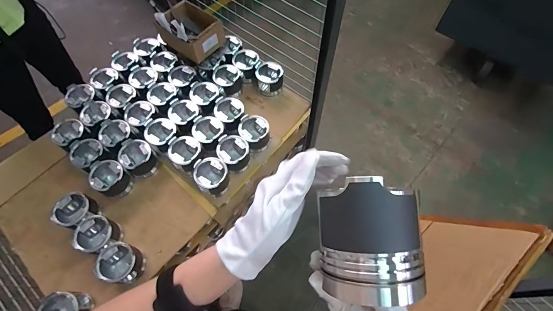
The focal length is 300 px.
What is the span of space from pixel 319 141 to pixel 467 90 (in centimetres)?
104.7

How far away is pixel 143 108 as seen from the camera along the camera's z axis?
3.336 feet

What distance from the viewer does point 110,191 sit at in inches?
34.72

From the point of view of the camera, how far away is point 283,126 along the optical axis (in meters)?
1.082

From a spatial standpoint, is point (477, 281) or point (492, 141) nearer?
point (477, 281)

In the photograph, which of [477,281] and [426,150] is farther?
[426,150]

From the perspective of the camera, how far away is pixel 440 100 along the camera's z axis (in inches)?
71.92

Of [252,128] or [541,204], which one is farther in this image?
[541,204]

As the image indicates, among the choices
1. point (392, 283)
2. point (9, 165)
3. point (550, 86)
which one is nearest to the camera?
point (392, 283)

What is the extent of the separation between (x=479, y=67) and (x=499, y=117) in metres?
0.320

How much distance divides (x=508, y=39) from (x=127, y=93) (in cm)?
191.6

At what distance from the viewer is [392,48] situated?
1.982 metres

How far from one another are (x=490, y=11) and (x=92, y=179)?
200.6 centimetres

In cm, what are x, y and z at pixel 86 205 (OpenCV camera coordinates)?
(-54.1, 14.2, 84.9)

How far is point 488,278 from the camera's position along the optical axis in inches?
33.62

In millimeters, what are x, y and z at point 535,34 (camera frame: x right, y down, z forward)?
(1329, -620, 1530)

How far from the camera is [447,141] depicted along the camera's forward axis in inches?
66.71

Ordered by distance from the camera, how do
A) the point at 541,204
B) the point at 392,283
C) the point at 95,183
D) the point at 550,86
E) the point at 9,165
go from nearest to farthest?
the point at 392,283, the point at 95,183, the point at 9,165, the point at 541,204, the point at 550,86

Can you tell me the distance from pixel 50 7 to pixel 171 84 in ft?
6.008

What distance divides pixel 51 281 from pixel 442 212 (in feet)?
5.342

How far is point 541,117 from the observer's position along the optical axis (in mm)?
1725

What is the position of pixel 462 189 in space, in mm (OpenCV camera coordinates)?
(972, 177, 1560)

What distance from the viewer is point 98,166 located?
2.973 feet
